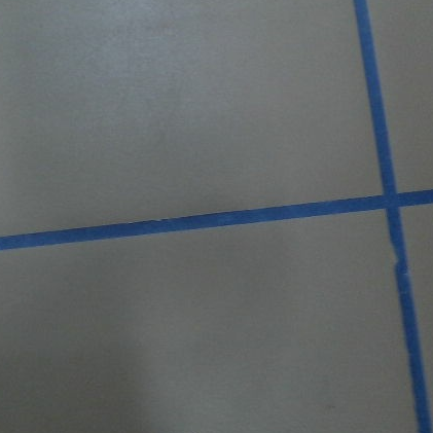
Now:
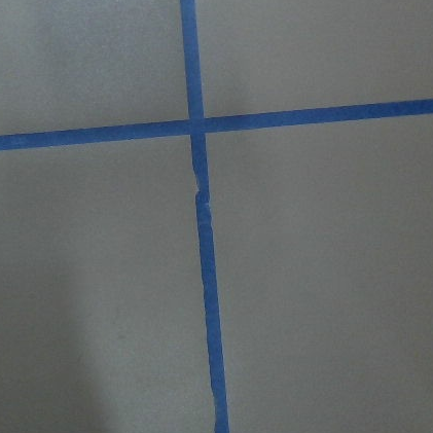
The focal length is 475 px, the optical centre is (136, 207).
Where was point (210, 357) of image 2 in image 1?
[419, 425]
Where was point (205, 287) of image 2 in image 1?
[408, 354]
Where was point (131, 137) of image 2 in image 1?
[328, 212]
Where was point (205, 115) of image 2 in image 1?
[396, 190]
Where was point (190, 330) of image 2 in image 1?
[397, 398]
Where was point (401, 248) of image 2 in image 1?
out of view
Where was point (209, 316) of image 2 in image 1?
[415, 383]
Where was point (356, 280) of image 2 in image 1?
out of view
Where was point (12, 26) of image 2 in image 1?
[215, 116]
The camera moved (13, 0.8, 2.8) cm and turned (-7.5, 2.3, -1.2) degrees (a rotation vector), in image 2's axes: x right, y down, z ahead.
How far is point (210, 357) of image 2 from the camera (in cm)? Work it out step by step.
Match in image 1: (419, 425)
Lens distortion: small
Without the rotation = (419, 425) rotated by (7.5, -2.3, 1.2) degrees = (377, 355)
Disparity in x = 377 − 210 = 167 px
Pixels from centre = 377 − 136 = 241 px
Depth = (focal length × move right − pixels from centre × move ahead) / disparity = (475 × 13 − 241 × 2.8) / 167 = (6175 − 674.8) / 167 = 5500.2 / 167 = 32.9 cm
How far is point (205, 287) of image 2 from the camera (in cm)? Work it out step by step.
Match in image 1: (408, 354)
Lens distortion: small
Without the rotation = (408, 354) rotated by (7.5, -2.3, 1.2) degrees = (373, 291)
Disparity in x = 373 − 205 = 168 px
Pixels from centre = 373 − 136 = 237 px
Depth = (focal length × move right − pixels from centre × move ahead) / disparity = (475 × 13 − 237 × 2.8) / 168 = (6175 − 663.6) / 168 = 5511.4 / 168 = 32.8 cm
